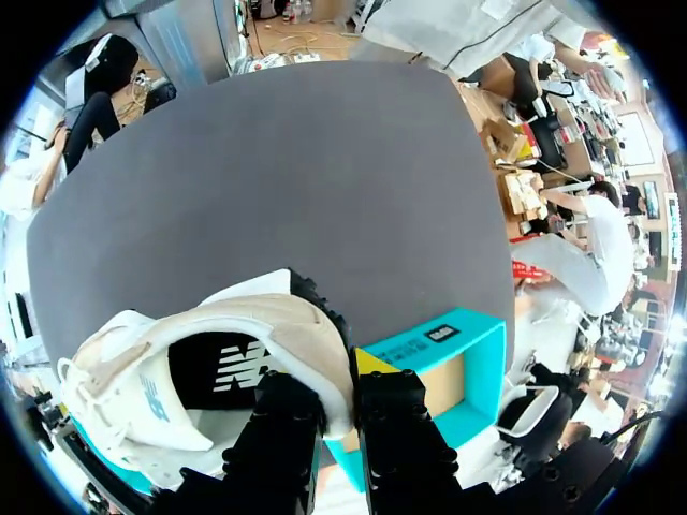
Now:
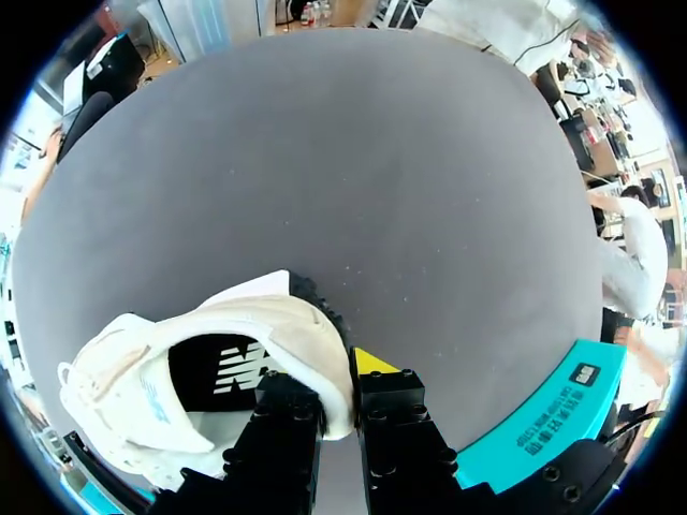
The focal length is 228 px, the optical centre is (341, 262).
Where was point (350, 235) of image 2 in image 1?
[231, 211]
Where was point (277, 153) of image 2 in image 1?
[204, 173]
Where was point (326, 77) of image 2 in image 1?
[235, 122]
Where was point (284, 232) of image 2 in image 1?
[204, 210]
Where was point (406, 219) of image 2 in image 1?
[259, 203]
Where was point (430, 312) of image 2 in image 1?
[269, 251]
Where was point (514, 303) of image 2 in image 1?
[342, 255]
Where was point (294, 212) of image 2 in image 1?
[209, 202]
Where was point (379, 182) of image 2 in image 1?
[248, 185]
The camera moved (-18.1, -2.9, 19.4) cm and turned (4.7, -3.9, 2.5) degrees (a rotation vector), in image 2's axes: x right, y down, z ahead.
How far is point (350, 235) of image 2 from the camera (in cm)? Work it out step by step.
Same point in image 1: (231, 211)
Lens distortion: too large to triangulate
Depth ~ 18.8 cm
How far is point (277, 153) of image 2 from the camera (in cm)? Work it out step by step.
Same point in image 1: (204, 173)
Lens distortion: too large to triangulate
Depth ~ 18.3 cm
